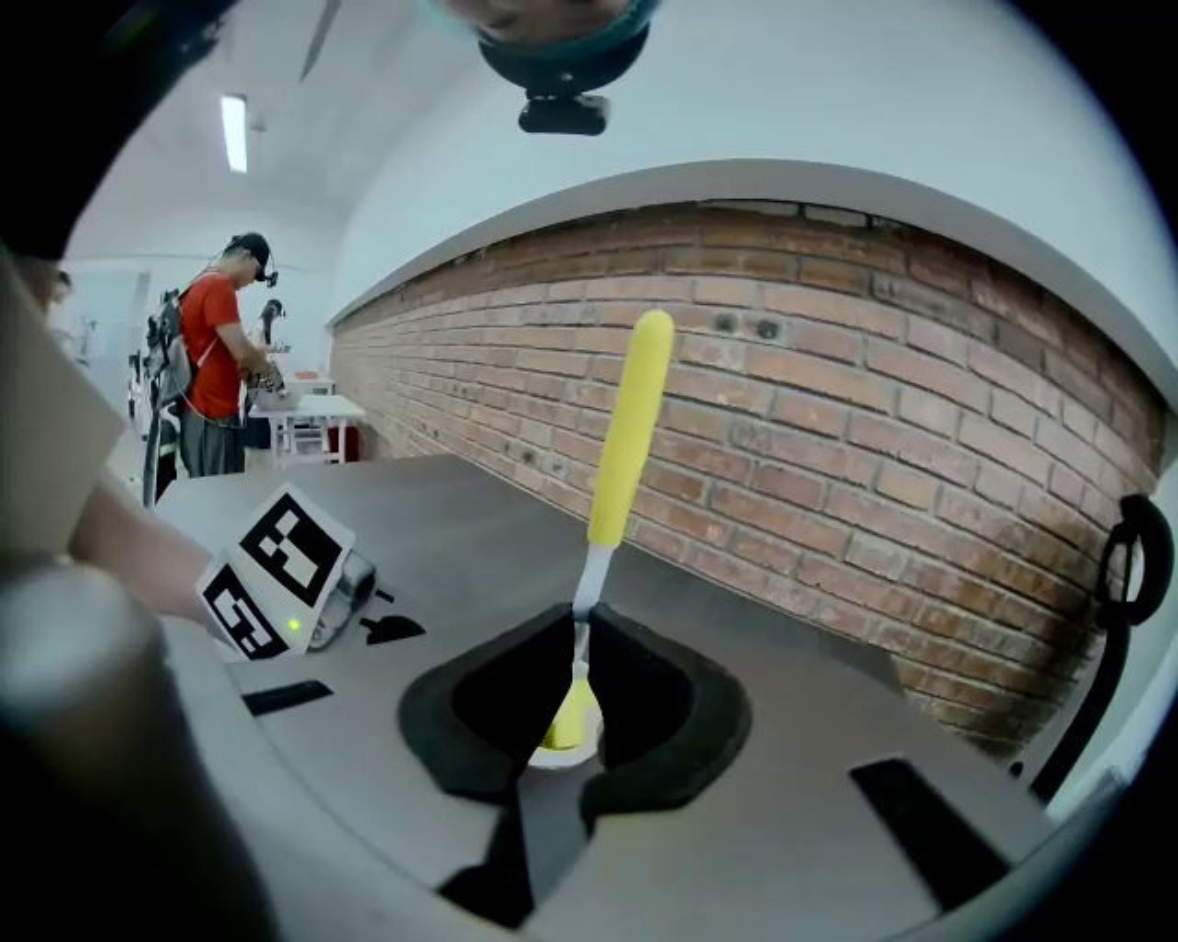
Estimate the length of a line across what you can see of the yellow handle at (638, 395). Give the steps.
Physical size ≈ 9.0 cm
Edge pixels: (602, 546), (659, 312)
Size in the image = √((659 - 602)² + (546 - 312)²) = 241 px
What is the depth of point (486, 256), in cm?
73.5
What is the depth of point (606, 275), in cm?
52.4
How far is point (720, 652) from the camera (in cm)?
29.8
